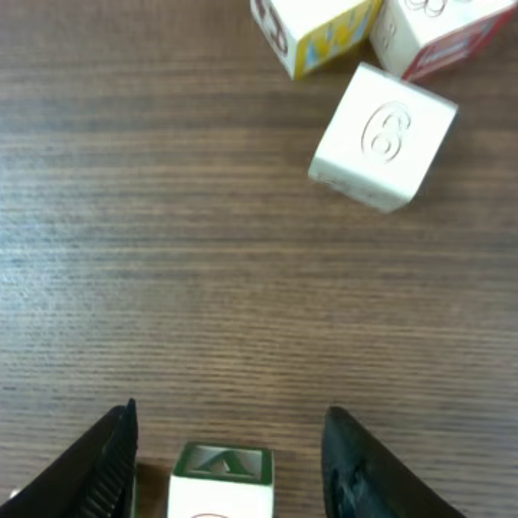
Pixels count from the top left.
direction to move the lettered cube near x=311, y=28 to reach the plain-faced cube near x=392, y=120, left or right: right
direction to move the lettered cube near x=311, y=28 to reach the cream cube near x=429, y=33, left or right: right
